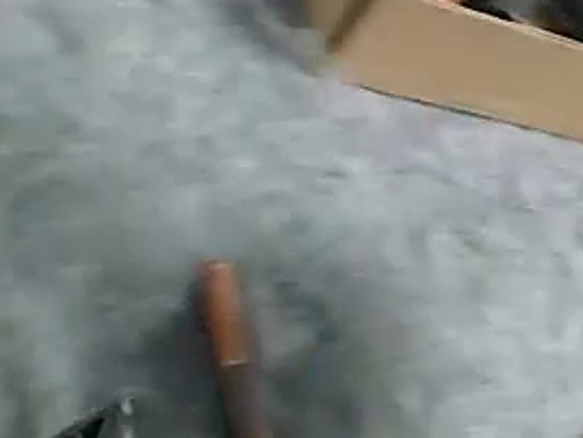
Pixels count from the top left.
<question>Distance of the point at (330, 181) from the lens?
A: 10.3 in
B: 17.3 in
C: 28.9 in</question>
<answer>A</answer>
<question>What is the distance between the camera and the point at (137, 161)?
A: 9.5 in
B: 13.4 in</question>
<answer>A</answer>
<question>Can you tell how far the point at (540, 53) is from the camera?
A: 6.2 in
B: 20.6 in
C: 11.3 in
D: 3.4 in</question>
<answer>C</answer>
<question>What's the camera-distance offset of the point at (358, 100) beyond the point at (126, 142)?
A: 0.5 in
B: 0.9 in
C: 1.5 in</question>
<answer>C</answer>
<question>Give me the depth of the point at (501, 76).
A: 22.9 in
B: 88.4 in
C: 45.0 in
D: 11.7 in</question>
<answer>D</answer>
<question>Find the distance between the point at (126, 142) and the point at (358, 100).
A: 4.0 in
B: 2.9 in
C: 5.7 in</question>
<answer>B</answer>
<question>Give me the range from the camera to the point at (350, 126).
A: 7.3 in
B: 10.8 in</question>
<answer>B</answer>
